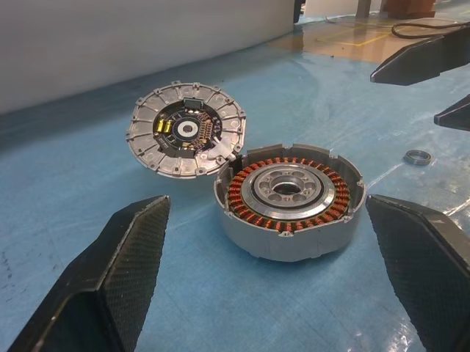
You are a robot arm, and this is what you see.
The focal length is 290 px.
Which side of the image centre is crowded by the squat silver motor housing @ x=311, y=242, right or left? -> right
Would it be a mistake to describe the lid @ x=186, y=130 as being to the right of the squat silver motor housing @ x=311, y=242 in this photo? -> yes
